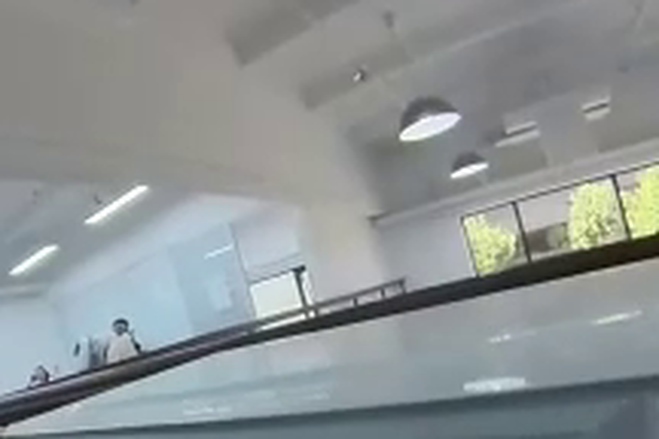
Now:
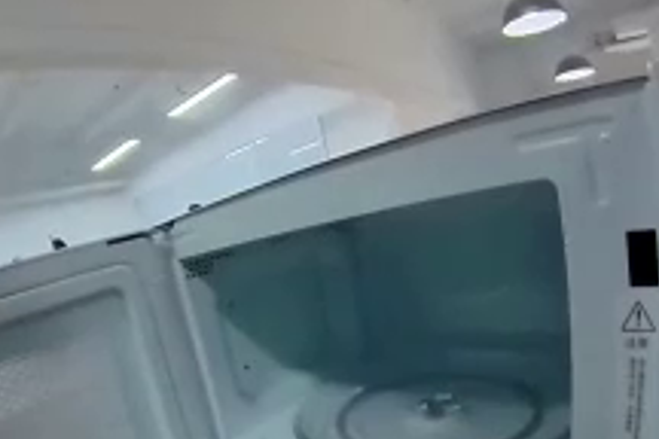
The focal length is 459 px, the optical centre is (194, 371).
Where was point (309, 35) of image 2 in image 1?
[220, 146]
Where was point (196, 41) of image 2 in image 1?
[110, 153]
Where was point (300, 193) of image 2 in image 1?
out of view
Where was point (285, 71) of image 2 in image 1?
[195, 182]
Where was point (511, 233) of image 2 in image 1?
hidden
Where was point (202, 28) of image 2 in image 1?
[116, 141]
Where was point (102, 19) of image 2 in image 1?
[16, 131]
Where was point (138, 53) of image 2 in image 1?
[51, 165]
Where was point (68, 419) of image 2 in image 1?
out of view
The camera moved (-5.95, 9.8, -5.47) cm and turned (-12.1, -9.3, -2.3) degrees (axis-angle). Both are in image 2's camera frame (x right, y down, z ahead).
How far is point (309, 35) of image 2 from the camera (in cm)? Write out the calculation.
In image 1: (220, 146)
Lens distortion: too large to triangulate
Depth ≈ 307.4 cm
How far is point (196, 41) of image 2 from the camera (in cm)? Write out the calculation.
In image 1: (110, 153)
Lens distortion: too large to triangulate
Depth ≈ 249.9 cm
